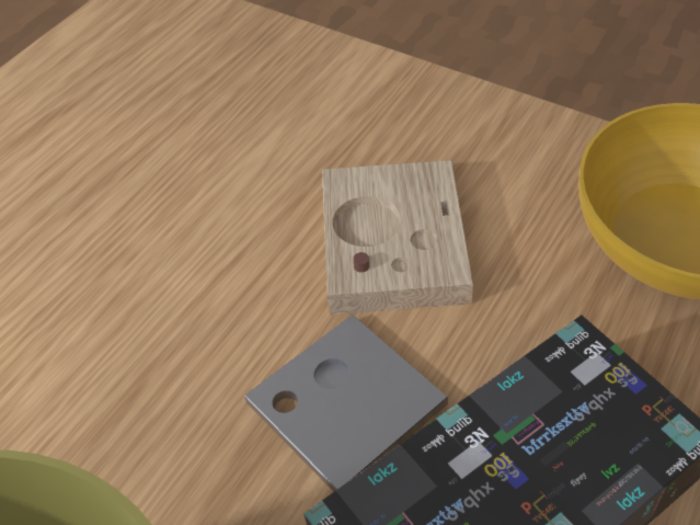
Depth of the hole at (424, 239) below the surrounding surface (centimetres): 0.4
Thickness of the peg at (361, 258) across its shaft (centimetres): 1.0
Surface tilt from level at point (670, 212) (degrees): 0
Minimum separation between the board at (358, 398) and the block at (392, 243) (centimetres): 0.6
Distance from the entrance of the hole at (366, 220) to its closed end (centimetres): 0.7
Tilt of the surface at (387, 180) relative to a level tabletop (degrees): 0
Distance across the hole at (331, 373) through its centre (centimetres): 2.1
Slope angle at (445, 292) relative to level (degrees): 89
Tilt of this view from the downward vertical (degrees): 40
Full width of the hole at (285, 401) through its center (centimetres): 1.5
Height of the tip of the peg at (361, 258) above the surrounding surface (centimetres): 0.8
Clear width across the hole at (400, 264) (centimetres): 1.2
